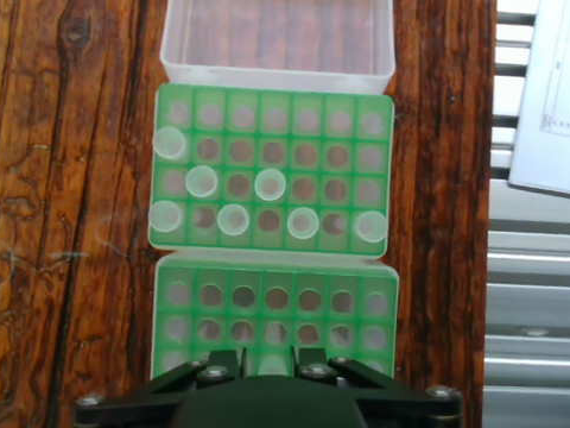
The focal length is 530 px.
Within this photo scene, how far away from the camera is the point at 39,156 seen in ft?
1.30

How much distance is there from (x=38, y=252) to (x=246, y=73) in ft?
0.74

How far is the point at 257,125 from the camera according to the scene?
266 millimetres

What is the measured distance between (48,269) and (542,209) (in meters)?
0.37

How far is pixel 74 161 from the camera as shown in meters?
0.40

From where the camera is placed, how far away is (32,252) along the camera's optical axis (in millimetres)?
395

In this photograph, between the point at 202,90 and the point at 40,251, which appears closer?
the point at 202,90

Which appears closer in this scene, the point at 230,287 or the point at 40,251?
the point at 230,287

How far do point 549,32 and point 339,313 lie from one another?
11.37 inches

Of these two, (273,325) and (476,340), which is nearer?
(273,325)

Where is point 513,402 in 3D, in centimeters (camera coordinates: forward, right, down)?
(40.7, 17.1, 14.0)

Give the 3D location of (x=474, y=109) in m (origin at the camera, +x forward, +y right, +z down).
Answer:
(0.403, 0.141, -0.078)

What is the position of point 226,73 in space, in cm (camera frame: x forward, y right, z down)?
(27.8, -3.1, -7.3)

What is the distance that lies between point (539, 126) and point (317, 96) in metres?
0.22

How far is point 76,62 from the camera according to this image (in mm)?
396

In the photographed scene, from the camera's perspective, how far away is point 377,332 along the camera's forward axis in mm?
263

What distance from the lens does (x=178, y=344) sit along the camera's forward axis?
260 mm

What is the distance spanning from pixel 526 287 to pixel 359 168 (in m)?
0.21

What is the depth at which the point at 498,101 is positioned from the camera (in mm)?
405

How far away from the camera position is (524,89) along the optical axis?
405 millimetres

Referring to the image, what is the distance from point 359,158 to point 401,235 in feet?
0.49
